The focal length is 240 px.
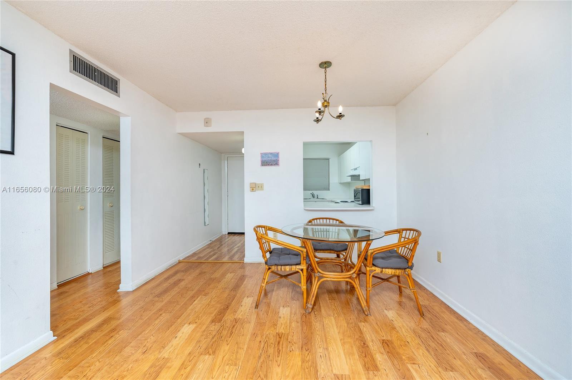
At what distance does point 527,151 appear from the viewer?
1629 mm

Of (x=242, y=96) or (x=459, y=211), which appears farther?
(x=242, y=96)

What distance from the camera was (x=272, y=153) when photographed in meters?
3.95

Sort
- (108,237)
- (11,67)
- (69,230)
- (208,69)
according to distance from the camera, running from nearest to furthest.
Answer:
1. (11,67)
2. (208,69)
3. (69,230)
4. (108,237)

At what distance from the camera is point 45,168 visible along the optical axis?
1884 millimetres

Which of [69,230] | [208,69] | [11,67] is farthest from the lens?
[69,230]

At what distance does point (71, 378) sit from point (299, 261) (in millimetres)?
1818

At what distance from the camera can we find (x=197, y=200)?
4.81 meters

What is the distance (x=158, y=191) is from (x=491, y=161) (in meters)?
3.84

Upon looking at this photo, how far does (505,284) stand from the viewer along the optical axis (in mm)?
1806

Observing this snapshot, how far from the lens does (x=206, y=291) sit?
9.20 feet

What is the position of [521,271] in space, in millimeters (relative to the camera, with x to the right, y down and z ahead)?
(1660, 576, 1683)

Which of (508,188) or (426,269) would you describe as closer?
(508,188)

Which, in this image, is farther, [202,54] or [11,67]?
[202,54]

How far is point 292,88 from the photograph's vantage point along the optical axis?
3.11 meters

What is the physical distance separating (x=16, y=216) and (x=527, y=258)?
11.8ft

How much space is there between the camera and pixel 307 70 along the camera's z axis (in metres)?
2.62

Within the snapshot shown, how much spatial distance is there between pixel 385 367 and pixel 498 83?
2246 millimetres

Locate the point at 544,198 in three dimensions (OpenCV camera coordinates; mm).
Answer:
(1654, 55, 1525)

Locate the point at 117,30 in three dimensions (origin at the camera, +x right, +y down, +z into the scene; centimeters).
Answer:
(-137, -130, 194)

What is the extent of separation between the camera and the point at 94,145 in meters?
3.69

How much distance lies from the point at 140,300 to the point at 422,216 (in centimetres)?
346

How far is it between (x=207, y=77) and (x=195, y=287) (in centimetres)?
253
